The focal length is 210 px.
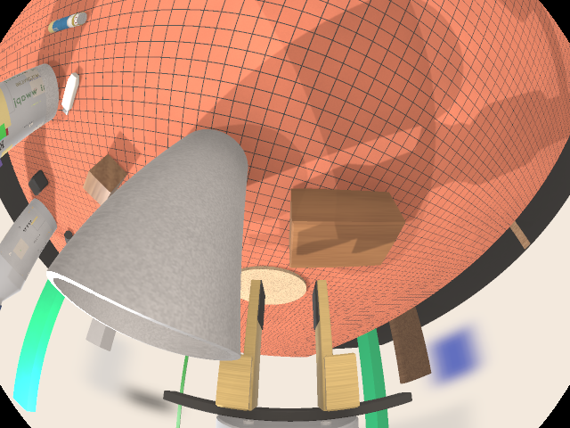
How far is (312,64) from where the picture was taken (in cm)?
9.2

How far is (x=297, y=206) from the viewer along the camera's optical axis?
134 millimetres

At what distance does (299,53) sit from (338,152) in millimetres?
68

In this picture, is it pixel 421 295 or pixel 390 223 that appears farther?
pixel 421 295

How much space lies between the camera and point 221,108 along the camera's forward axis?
0.109 meters

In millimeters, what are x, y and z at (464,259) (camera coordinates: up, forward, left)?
(-71, 230, -279)

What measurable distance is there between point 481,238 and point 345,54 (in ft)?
0.965

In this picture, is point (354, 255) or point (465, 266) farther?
point (465, 266)

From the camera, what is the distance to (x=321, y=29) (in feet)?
0.254

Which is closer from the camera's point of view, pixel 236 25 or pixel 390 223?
pixel 236 25

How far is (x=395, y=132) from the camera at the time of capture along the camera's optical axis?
0.116 meters

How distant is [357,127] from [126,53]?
0.522 feet

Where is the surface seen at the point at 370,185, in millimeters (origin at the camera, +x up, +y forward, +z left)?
(22, 146, -64)

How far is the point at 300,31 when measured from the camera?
0.079 metres

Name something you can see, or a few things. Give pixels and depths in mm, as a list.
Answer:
- coaster (274,283): 239 mm
- cube (104,179): 115 mm
- cup (166,251): 46 mm
- block (341,227): 125 mm

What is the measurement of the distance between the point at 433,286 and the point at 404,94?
330 mm

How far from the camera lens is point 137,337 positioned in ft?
0.239

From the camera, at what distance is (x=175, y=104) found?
0.343 feet
